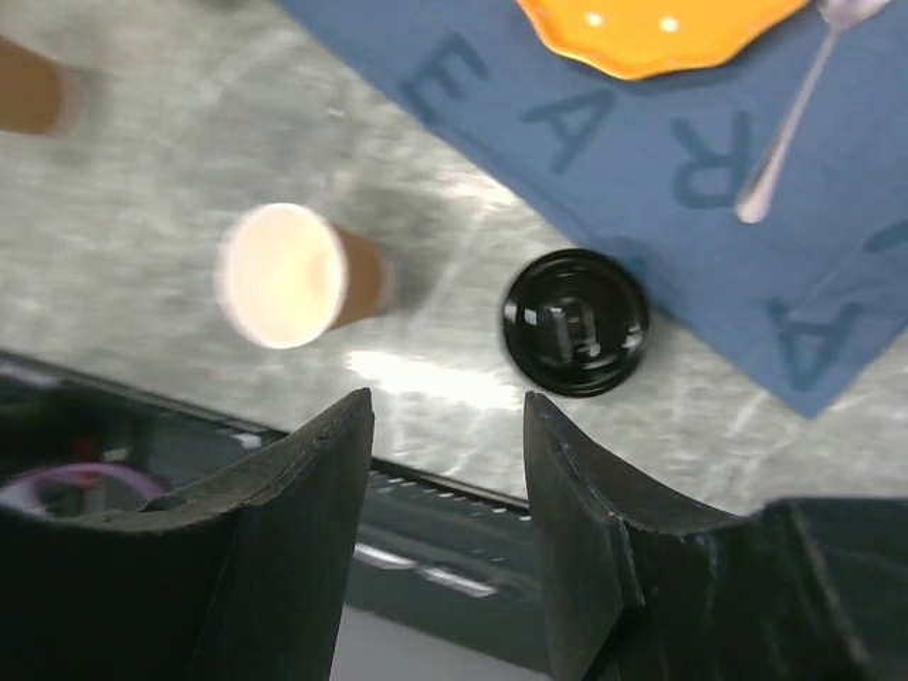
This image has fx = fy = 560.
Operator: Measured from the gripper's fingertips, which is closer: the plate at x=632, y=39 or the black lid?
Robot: black lid
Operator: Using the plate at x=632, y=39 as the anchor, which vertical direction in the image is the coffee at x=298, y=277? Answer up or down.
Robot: down
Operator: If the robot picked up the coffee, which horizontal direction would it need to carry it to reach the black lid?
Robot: right
